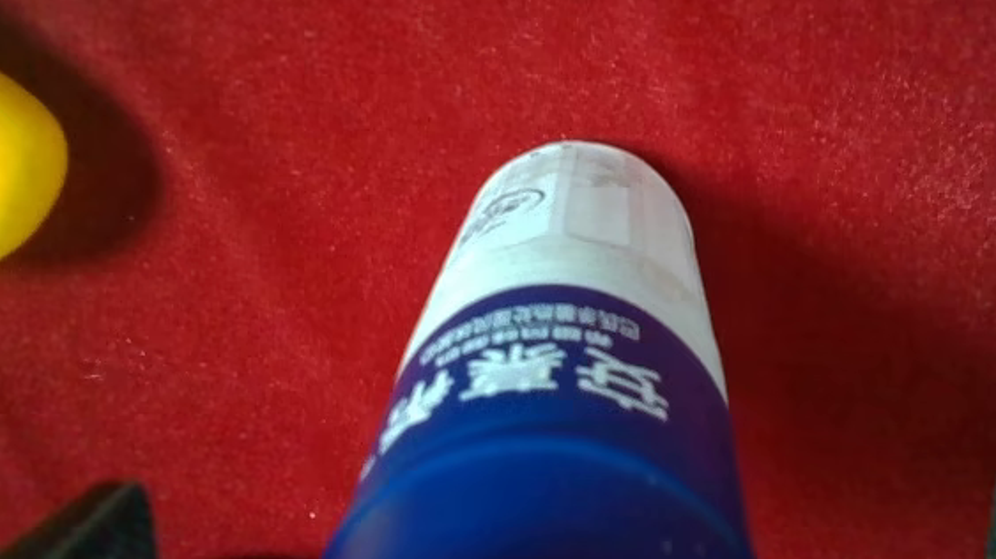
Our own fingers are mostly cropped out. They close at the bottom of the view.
The planar move that aligns the end effector with the bottle near (540,538) is 0.4cm left and 2.0cm up.
The distance from the camera to the bottle near (540,538) comes out to 8.8cm.
